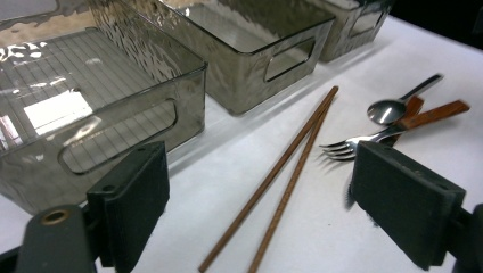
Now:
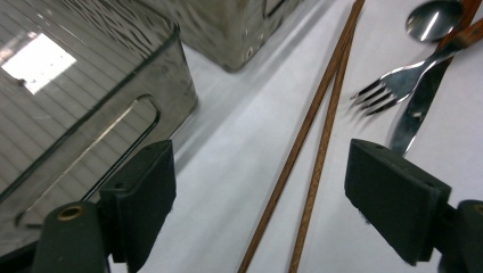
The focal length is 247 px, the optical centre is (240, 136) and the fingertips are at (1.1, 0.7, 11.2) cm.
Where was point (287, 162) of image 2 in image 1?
[264, 181]
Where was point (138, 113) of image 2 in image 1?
[159, 115]
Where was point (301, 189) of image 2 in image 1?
[272, 204]
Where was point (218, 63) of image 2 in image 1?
[225, 107]
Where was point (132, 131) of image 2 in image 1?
[152, 127]
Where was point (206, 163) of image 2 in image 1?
[199, 171]
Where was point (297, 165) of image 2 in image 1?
[272, 186]
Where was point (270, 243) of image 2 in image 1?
[239, 242]
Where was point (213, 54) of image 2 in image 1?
[223, 100]
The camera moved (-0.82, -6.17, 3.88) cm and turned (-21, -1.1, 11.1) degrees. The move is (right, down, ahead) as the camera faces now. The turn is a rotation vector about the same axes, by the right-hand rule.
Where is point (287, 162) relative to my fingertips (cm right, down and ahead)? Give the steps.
Match in image 1: (264, 181)
Lens distortion: small
Without the rotation = (264, 181) rotated by (21, 1.1, -11.1) degrees = (268, 84)
Parallax in y = 84 - 162 = -78 px
Pixels from centre = 84 - 136 = -52 px
Depth = (focal length × move down - pixels from centre × move ahead) / parallax = (247 × (-6.17) - (-52) × 3.88) / (-78) = (-1523.99 - (-201.76)) / (-78) = -1322.23 / (-78) = 17.0 cm
Right of the camera = (x - centre x) × depth / focal length = (287 - 240) × 17.0 / 247 = 3.2 cm
Down from the camera = (y - centre y) × depth / focal length = (162 - 136) × 17.0 / 247 = 1.8 cm
From the fingertips = (right, down, depth) - fingertips = (3.2, 1.8, 17.0) - (1.1, 0.7, 11.2) = (2.1, 1.1, 5.8) cm
Is that point where the fingertips would close? no
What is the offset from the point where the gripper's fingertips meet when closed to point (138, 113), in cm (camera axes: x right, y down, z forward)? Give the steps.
Match in image 1: (159, 115)
Lens distortion: small
Without the rotation = (159, 115) rotated by (21, 1.1, -11.1) degrees = (145, 35)
Parallax in y = 35 - 113 = -78 px
Pixels from centre = 35 - 136 = -101 px
Depth = (focal length × move down - pixels from centre × move ahead) / parallax = (247 × (-6.17) - (-101) × 3.88) / (-78) = (-1523.99 - (-391.88)) / (-78) = -1132.11 / (-78) = 14.5 cm
Right of the camera = (x - centre x) × depth / focal length = (138 - 240) × 14.5 / 247 = -6.0 cm
Down from the camera = (y - centre y) × depth / focal length = (113 - 136) × 14.5 / 247 = -1.4 cm
From the fingertips = (right, down, depth) - fingertips = (-6.0, -1.4, 14.5) - (1.1, 0.7, 11.2) = (-7.1, -2.1, 3.3) cm
Is that point where the fingertips would close? no
